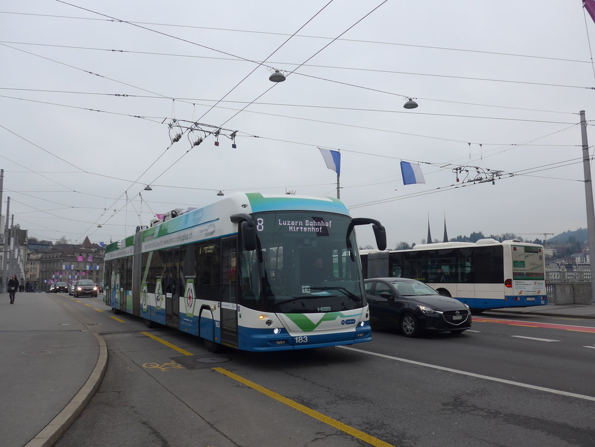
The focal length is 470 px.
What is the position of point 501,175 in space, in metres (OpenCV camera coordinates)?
(9.45, -2.24, 21.95)

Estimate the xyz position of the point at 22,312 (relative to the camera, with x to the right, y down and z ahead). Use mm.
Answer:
(-11454, 3687, 19750)

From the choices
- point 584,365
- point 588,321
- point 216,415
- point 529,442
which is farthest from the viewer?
point 588,321

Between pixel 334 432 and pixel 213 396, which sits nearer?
pixel 334 432

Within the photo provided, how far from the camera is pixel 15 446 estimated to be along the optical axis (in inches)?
168

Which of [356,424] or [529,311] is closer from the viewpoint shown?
[356,424]

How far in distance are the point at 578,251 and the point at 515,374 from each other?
58638 mm

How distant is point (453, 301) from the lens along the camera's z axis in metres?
12.3

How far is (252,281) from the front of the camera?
8148 millimetres

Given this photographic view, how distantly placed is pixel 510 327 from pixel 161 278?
34.3 feet

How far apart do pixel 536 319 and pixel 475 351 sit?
9022 millimetres

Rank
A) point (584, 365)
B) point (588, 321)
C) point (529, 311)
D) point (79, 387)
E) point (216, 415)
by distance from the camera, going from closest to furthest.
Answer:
point (216, 415) < point (79, 387) < point (584, 365) < point (588, 321) < point (529, 311)

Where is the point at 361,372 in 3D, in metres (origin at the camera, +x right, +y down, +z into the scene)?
(1.05, 2.44, 7.75)

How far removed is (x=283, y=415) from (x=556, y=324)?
42.5 feet

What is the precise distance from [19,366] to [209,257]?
380cm

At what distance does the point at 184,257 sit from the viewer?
1138cm

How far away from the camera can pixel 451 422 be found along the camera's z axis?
5125 millimetres

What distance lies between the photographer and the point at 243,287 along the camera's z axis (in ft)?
27.3

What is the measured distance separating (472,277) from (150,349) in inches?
516

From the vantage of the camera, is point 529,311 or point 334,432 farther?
point 529,311

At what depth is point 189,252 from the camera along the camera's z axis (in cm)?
1108

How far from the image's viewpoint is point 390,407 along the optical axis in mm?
5723

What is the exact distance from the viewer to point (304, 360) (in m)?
8.92
